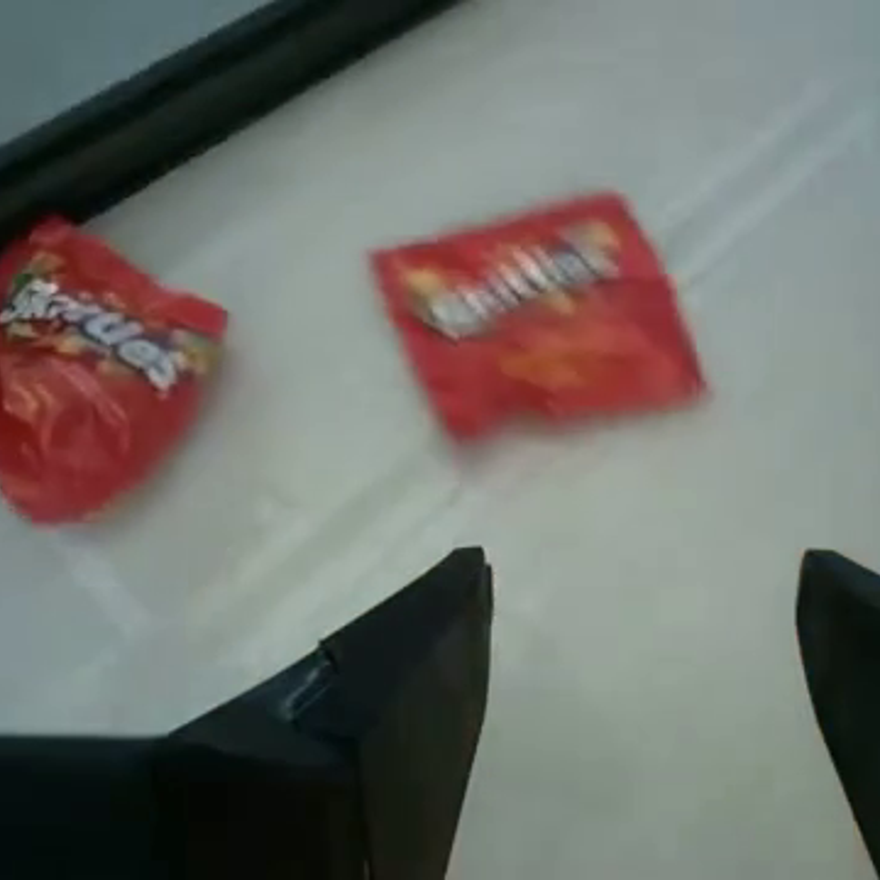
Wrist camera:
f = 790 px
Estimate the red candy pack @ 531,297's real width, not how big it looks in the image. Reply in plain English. It's about 0.084 metres across.
